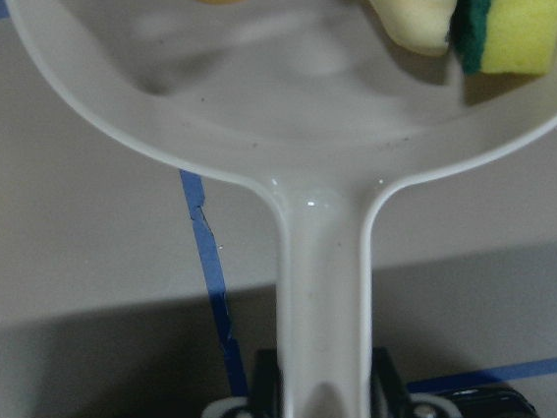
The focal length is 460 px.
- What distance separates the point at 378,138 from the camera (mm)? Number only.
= 207
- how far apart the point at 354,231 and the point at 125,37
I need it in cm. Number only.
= 14
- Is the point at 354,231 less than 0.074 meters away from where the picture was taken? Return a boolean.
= False
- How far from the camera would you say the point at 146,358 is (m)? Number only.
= 0.26
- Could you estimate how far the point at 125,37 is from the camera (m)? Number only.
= 0.21
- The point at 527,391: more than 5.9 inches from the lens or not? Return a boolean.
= True
